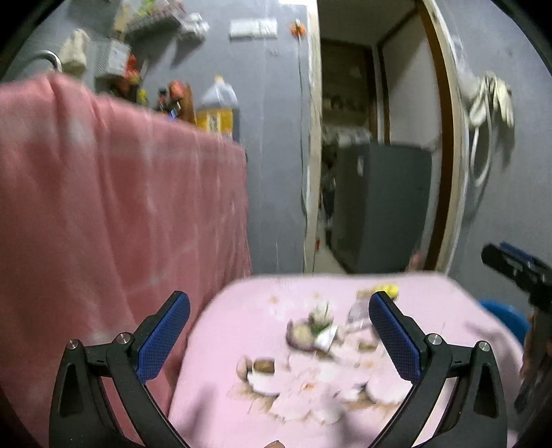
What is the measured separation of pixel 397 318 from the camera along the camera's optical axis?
0.249ft

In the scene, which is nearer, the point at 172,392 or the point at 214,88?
the point at 172,392

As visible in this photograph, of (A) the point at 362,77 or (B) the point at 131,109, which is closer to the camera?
(B) the point at 131,109

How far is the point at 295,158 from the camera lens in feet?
2.21

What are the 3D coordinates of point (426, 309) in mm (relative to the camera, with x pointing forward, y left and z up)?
(251, -231, -119)

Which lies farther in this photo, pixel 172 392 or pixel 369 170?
pixel 369 170

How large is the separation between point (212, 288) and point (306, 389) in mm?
247

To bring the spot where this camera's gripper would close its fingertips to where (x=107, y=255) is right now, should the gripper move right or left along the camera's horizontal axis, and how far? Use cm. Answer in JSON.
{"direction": "left", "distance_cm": 9.5}

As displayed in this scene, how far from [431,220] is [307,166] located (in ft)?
3.16

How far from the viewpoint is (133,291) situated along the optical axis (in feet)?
0.41

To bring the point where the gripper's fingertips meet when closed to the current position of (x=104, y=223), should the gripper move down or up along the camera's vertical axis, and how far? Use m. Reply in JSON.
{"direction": "up", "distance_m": 0.040}

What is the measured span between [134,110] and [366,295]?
0.985 feet

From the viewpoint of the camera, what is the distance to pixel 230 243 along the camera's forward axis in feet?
1.47

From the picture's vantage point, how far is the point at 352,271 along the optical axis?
1275mm

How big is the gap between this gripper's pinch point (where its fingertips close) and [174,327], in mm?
68

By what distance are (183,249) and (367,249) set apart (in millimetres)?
1149

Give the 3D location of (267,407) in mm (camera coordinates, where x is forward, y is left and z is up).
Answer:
(134, 8, -148)

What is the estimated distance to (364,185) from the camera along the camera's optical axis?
1.10m

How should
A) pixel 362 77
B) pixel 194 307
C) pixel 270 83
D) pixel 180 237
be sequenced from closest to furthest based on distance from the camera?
pixel 180 237 < pixel 194 307 < pixel 270 83 < pixel 362 77

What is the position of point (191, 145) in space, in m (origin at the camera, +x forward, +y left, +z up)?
(0.210, 0.096, 0.098)

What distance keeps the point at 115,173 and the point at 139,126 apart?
0.04 m

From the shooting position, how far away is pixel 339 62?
5.144ft

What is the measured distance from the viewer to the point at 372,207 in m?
1.09

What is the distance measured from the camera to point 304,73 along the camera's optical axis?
57.9cm

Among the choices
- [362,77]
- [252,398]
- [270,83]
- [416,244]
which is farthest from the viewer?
[362,77]

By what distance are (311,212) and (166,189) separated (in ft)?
1.99

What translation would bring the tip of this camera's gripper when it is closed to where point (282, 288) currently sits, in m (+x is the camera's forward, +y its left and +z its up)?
(0.185, -0.008, -0.052)
